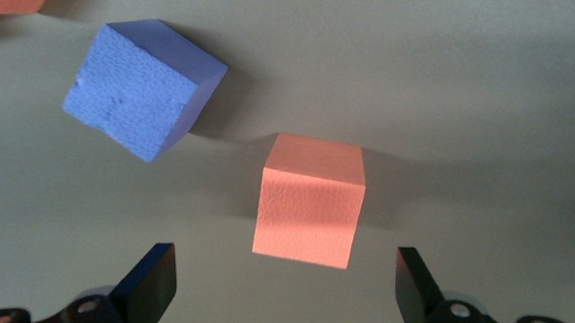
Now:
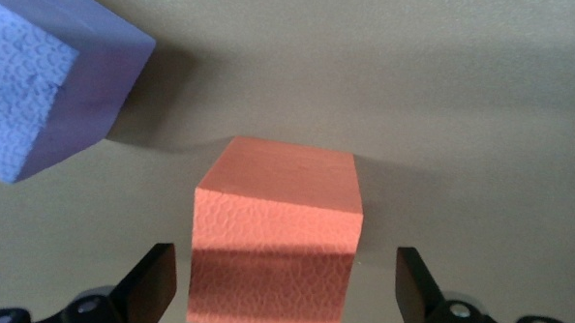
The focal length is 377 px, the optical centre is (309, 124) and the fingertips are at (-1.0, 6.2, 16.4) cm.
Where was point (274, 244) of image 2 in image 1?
[310, 203]
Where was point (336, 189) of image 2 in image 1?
[349, 170]
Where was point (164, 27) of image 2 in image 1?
[233, 58]
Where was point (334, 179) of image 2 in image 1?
[348, 163]
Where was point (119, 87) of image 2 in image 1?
[204, 99]
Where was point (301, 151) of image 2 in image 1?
[325, 144]
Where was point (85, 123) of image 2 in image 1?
[185, 124]
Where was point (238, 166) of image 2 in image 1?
[286, 154]
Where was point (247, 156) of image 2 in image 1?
[291, 147]
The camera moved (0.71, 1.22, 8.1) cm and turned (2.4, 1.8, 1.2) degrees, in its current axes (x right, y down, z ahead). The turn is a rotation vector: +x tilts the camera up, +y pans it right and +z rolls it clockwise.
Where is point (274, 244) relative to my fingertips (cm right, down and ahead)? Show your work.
Match in image 1: (310, 203)
Lens distortion: small
With the camera's turn undone = (310, 203) rotated by (-2.4, -1.8, -1.2) degrees = (300, 220)
Parallax in x = 300 − 274 = 26 px
Pixels from centre = 300 − 309 = -9 px
Depth = (focal length × move right − pixels from centre × move ahead) ÷ parallax = (377 × 0.71 − (-9) × 8.1) ÷ 26 = (267.67 − (-72.9)) ÷ 26 = 340.57 ÷ 26 = 13.1 cm
Right of the camera = (x − centre x) × depth ÷ focal length = (274 − 309) × 13.1 ÷ 377 = -1.2 cm
Down from the camera = (y − centre y) × depth ÷ focal length = (244 − 124) × 13.1 ÷ 377 = 4.2 cm
Offset = (right, down, depth) − fingertips = (-1.2, 4.2, 13.1) − (-1.0, 6.2, 16.4) = (-0.2, -2.0, -3.3) cm
Between the fingers? no
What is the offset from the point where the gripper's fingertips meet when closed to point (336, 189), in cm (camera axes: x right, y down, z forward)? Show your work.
Match in image 1: (349, 170)
Lens distortion: small
With the camera's turn undone = (349, 170) rotated by (-2.4, -1.8, -1.2) degrees = (338, 185)
Parallax in y = 185 − 189 = -4 px, too small to triangulate
Estimated depth ≈ 14.5 cm
Right of the camera = (x − centre x) × depth ÷ focal length = (336 − 309) × 14.5 ÷ 377 = 1.0 cm
Down from the camera = (y − centre y) × depth ÷ focal length = (189 − 124) × 14.5 ÷ 377 = 2.5 cm
Offset = (right, down, depth) − fingertips = (1.0, 2.5, 14.5) − (-1.0, 6.2, 16.4) = (2.0, -3.7, -1.9) cm
Between the fingers? no
